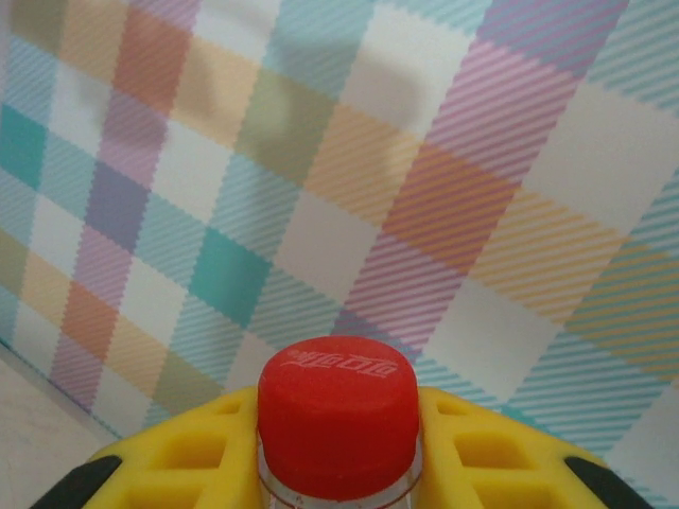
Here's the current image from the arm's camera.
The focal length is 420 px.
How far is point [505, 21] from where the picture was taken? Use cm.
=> about 31.8 centimetres
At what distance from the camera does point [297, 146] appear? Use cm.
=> about 40.2 centimetres
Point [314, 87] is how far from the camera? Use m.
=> about 0.384 metres
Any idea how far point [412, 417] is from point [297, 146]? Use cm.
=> about 35.7 centimetres
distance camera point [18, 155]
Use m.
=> about 0.550 metres
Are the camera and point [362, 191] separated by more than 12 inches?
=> yes
